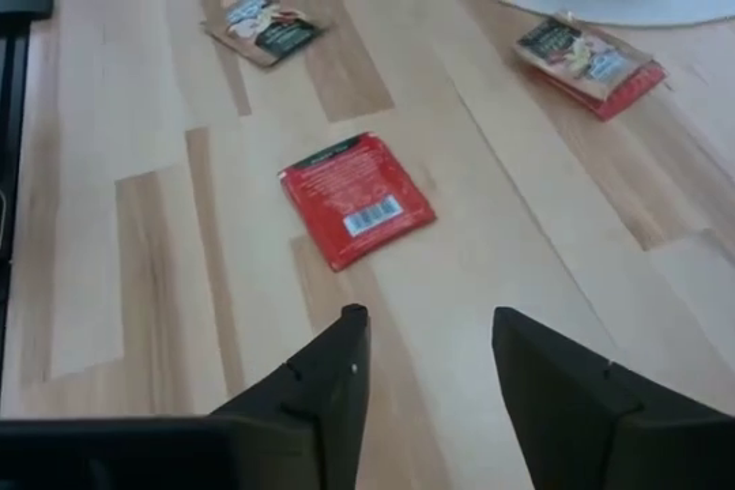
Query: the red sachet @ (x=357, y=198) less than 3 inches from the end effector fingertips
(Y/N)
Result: N
